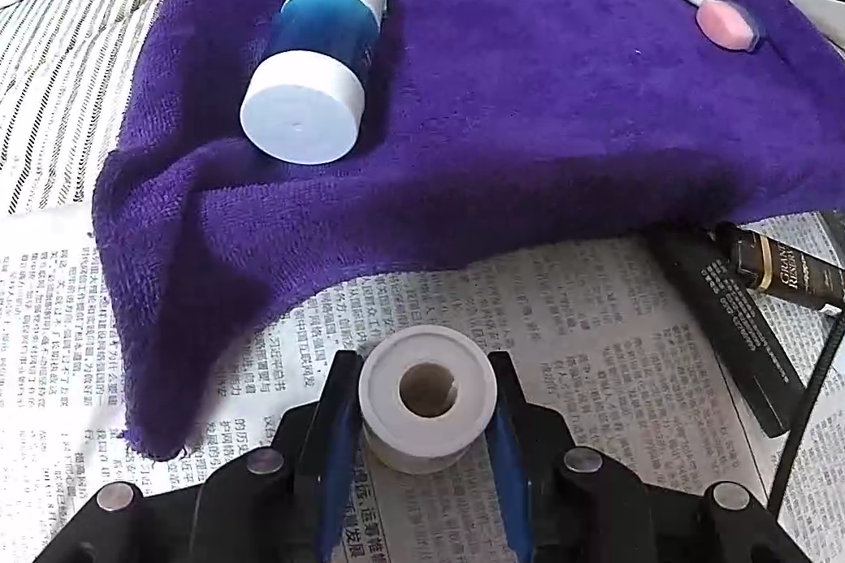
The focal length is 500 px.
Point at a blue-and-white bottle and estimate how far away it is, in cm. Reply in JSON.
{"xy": [319, 66], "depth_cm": 13.1}
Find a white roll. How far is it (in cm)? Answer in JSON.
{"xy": [426, 356], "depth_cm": 10.3}
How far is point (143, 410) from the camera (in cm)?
8.9
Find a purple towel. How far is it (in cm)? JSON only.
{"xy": [551, 131], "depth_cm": 17.2}
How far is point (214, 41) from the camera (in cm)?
15.6
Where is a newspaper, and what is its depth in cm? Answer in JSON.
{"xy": [23, 309], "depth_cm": 11.9}
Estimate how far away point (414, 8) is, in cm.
20.4
